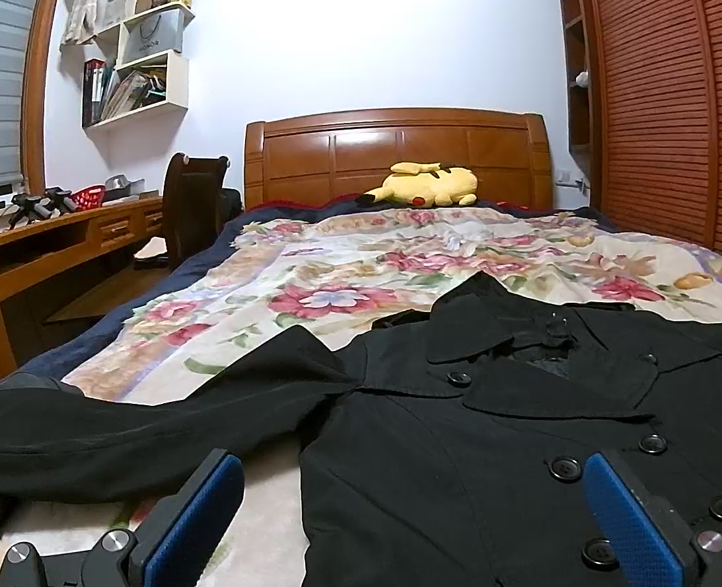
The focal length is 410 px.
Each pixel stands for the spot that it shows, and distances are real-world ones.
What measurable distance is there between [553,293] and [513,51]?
1.700m

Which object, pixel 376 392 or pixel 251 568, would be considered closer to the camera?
pixel 251 568

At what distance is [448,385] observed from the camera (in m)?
0.329

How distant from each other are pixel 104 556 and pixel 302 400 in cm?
24.7

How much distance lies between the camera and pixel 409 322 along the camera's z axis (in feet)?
1.579

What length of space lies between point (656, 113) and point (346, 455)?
143.6 cm

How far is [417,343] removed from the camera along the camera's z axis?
42.6 centimetres

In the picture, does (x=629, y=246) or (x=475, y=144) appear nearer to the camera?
(x=629, y=246)

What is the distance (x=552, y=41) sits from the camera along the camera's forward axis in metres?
1.654

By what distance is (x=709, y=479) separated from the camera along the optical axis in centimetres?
17.8

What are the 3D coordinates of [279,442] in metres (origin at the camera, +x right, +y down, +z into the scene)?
(-0.066, 0.114, 0.298)

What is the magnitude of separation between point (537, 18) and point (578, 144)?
743mm

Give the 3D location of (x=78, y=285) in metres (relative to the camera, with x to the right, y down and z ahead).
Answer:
(-1.036, -0.063, 1.223)

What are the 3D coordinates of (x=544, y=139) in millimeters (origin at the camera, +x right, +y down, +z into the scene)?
(857, -770, 1728)

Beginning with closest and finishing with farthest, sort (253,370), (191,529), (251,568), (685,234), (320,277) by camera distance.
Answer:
1. (191,529)
2. (251,568)
3. (253,370)
4. (320,277)
5. (685,234)

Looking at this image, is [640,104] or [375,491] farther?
[640,104]

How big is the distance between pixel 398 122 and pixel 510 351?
158.4 cm

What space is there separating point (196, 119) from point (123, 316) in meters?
1.512

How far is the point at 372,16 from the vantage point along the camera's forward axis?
1.687m

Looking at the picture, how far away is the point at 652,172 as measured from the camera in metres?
1.081

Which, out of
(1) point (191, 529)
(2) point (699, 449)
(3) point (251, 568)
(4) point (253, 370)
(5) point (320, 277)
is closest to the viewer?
(1) point (191, 529)

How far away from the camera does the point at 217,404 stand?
0.990ft

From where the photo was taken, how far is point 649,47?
94.9 cm
